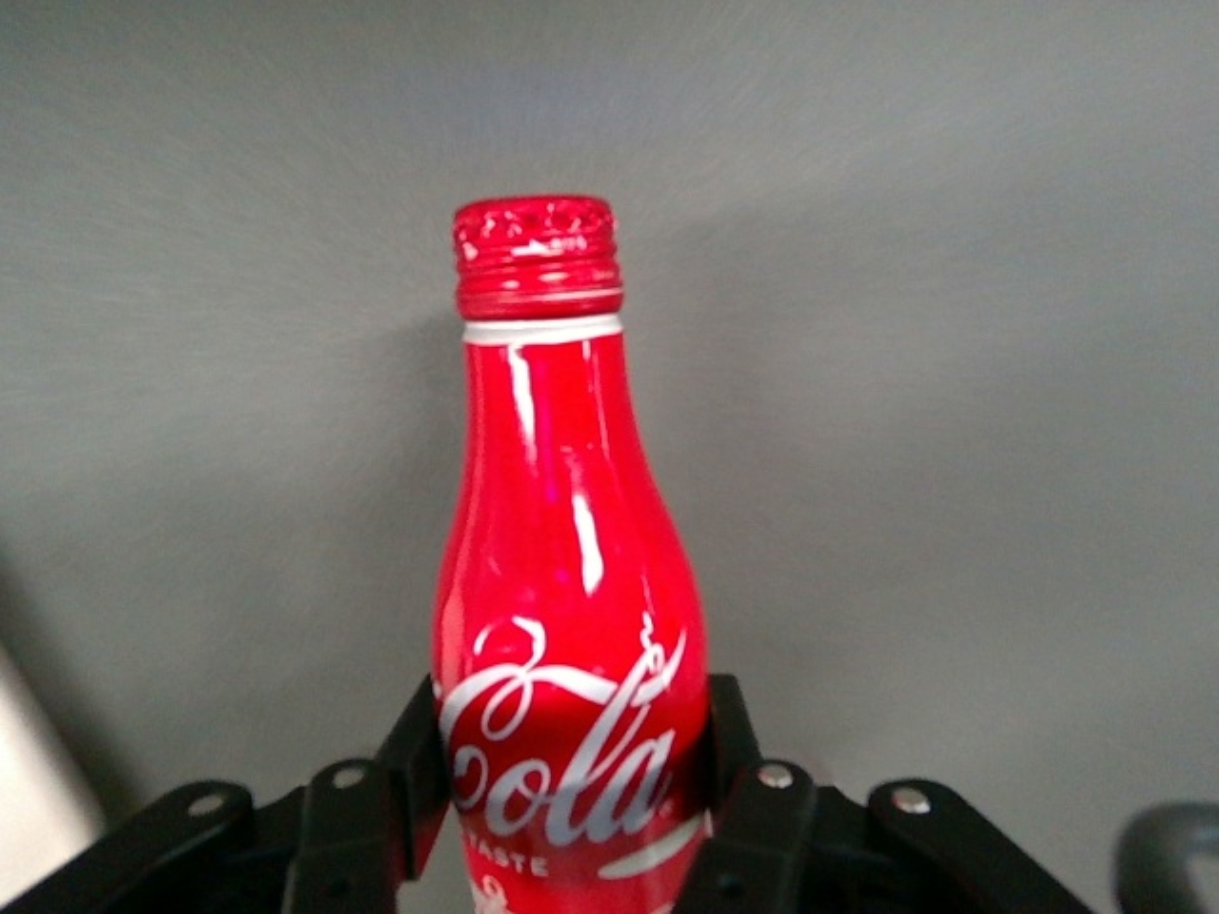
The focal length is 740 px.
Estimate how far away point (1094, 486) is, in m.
0.240
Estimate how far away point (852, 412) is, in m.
0.222
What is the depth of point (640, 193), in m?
0.199
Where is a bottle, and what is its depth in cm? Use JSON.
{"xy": [568, 646], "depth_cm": 11.3}
